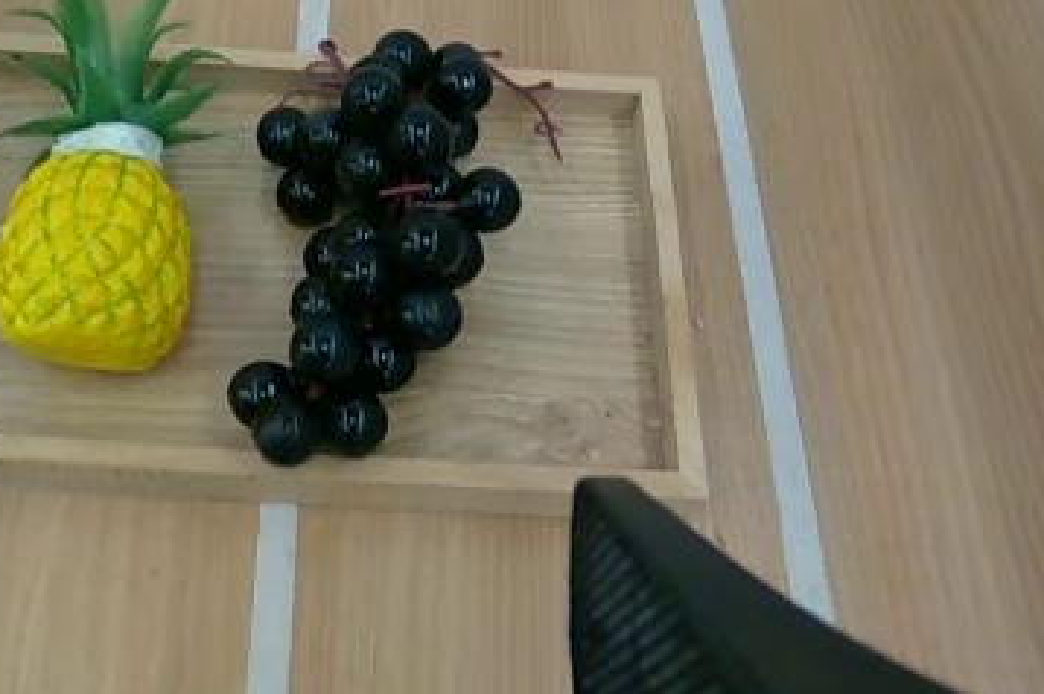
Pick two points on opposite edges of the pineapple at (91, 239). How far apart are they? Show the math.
Actual span ~ 10.8 cm
Edge pixels: (74, 366), (120, 37)
Span in the image = sqrt((120 - 74)**2 + (366 - 37)**2) = 332 px
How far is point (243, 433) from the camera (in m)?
0.355
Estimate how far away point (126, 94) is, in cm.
36.0
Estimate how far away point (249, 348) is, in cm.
37.1
